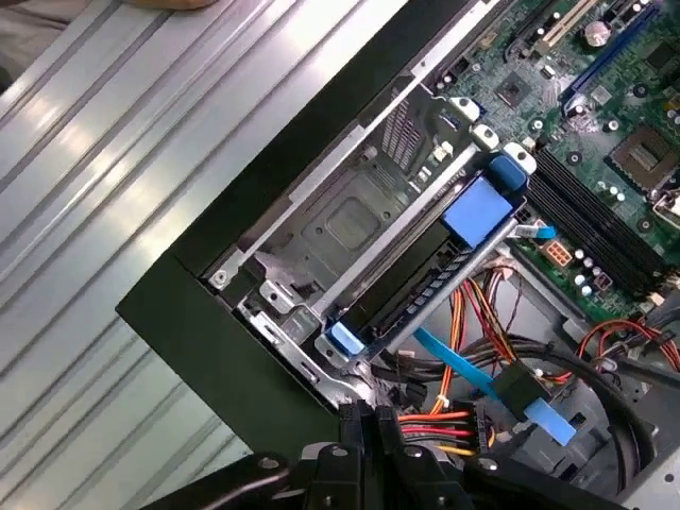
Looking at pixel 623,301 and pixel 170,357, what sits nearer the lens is pixel 170,357.
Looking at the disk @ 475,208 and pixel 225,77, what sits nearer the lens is the disk @ 475,208.
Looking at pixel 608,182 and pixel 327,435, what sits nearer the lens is pixel 327,435.
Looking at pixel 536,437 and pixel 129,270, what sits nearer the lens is pixel 536,437.
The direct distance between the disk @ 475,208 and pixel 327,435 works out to 11.9 centimetres.
